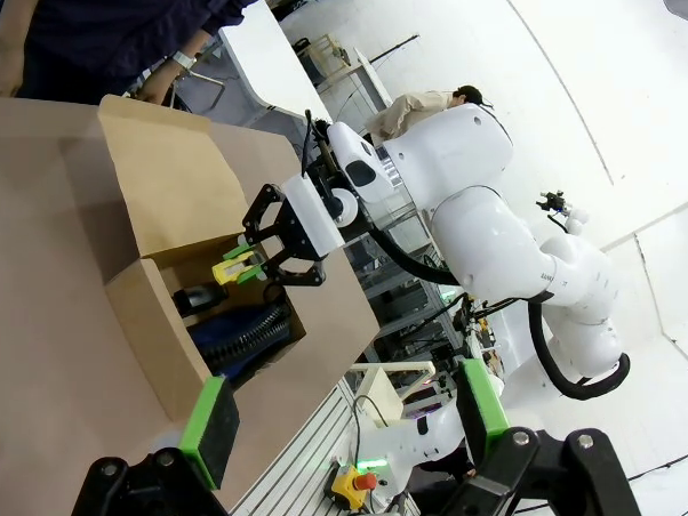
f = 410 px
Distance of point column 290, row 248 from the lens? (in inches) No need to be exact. I'd say 18 inches.
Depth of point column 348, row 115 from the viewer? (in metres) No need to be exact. I'd say 3.95 metres.
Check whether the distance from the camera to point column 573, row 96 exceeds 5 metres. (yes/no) no
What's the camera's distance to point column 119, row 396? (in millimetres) 392 millimetres or so.
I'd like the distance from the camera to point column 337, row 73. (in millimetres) The camera is 3682 millimetres from point column 337, row 73.
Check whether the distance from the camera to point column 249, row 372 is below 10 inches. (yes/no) no
